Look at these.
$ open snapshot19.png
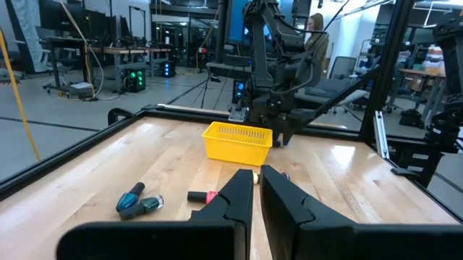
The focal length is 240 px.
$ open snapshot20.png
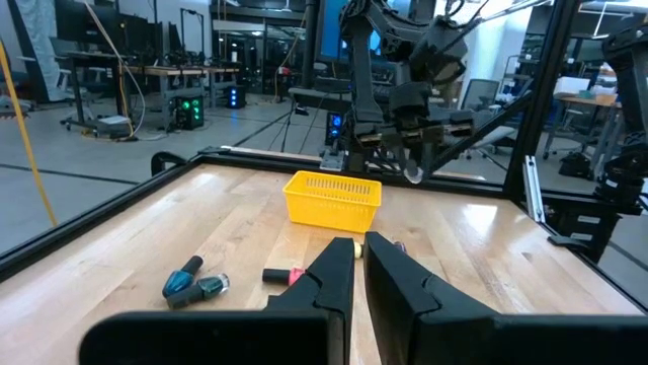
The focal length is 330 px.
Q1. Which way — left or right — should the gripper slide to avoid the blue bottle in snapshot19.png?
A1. right

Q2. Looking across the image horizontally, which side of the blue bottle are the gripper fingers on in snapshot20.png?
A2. right

